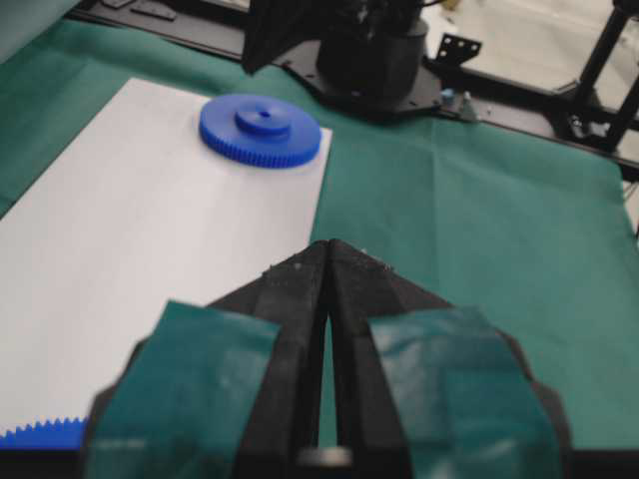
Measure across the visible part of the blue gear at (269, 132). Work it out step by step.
Real span ≈ 11.5 cm
Edge pixels: (200, 117), (319, 144)
Span in pixels = √((319 - 200)² + (144 - 117)²) = 122 px
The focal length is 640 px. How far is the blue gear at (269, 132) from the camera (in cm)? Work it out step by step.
Distance = focal length · real span / span in pixels = 640 · 11.5 / 122 = 60.3 cm
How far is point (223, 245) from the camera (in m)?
0.489
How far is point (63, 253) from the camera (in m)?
0.443
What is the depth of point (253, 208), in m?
0.535
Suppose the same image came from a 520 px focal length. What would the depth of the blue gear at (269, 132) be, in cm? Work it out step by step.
Distance = focal length · real span / span in pixels = 520 · 11.5 / 122 = 49.0 cm
